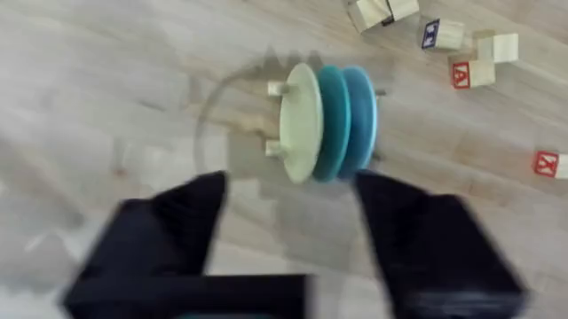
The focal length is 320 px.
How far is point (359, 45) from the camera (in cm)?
37.1
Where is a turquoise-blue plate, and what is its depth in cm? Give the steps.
Pixel: (330, 74)
Edge pixels: (330, 180), (336, 66)
Size in pixels = sqrt((336 - 330)**2 + (180 - 66)**2) = 114 px
Physical size ~ 10.5 cm
Depth = focal length * physical size / size in pixels = 320 * 10.5 / 114 = 29.5 cm
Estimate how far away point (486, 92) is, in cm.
40.0
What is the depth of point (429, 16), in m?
0.38
